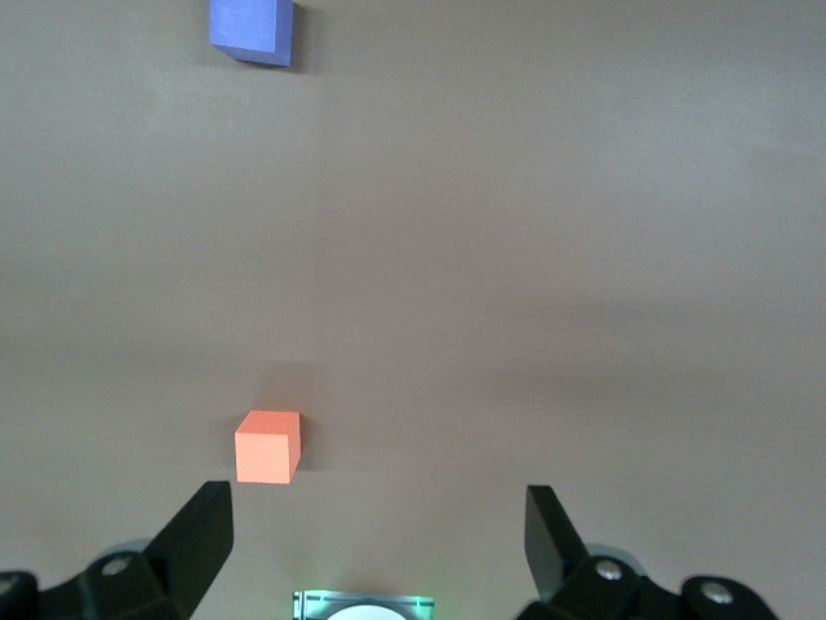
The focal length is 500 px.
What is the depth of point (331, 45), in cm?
50.6
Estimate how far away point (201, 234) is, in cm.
55.3
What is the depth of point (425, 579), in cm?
67.9
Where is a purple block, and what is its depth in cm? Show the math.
Position in the image: (252, 29)
Edges: (209, 34), (292, 34)
Size in the image = 292 - 209 = 83 px
True size ≈ 7.7 cm
Distance from the camera = focal length * true size / size in the image = 500 * 7.7 / 83 = 46.4 cm
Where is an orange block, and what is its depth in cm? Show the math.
Position in the image: (267, 447)
Edges: (268, 411), (268, 483)
Size in the image = 483 - 411 = 72 px
True size ≈ 8.4 cm
Distance from the camera = focal length * true size / size in the image = 500 * 8.4 / 72 = 58.3 cm
